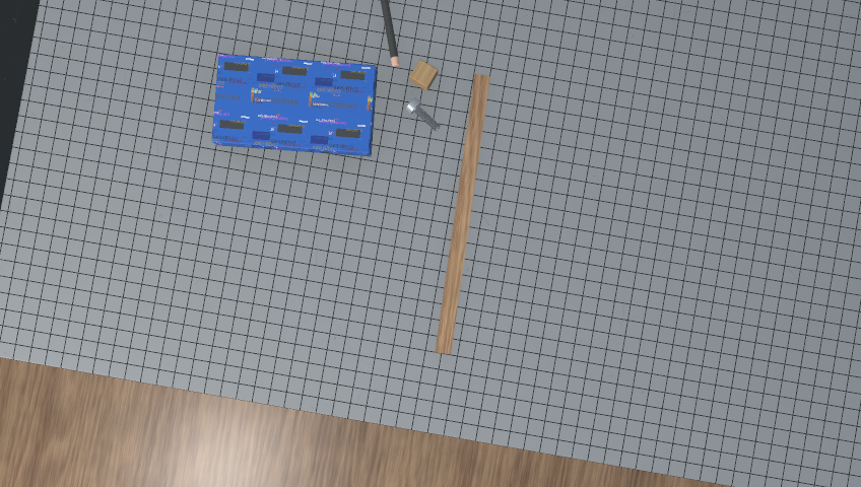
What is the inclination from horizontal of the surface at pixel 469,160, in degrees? 0
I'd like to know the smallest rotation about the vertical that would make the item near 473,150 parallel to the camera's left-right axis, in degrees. 82
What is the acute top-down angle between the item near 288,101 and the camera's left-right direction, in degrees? 4
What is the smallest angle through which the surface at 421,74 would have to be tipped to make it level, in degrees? 0
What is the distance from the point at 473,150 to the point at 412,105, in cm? 7.3
